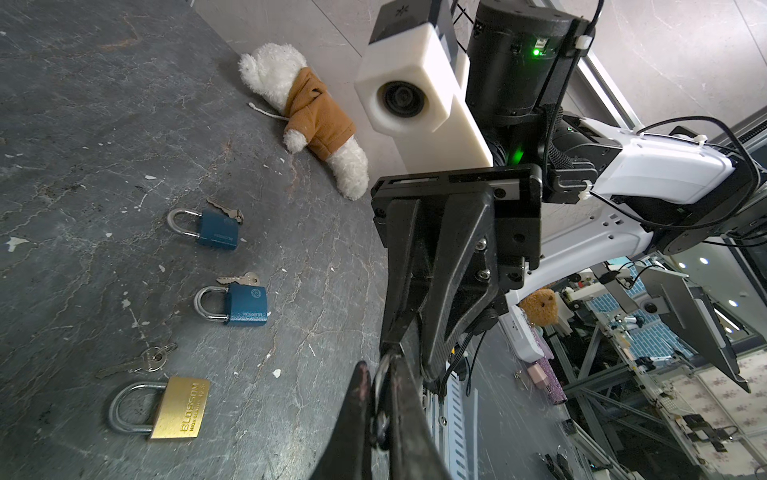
[request] What depth would a depth sensor at the camera report for the silver shackle at (380, 386), in metres?
[reply] 0.082 meters
[request] Please estimate how far the loose key at (151, 359) lies ahead of the gripper tips along its pointing axis. (Unit: metres)
[reply] 0.075 meters
[request] How far are the fingers' ends from the blue padlock at (218, 230), in metres?
[reply] 0.258 meters
[request] You're trying to reach the loose key at (151, 359). Move left or right?
[reply] Left
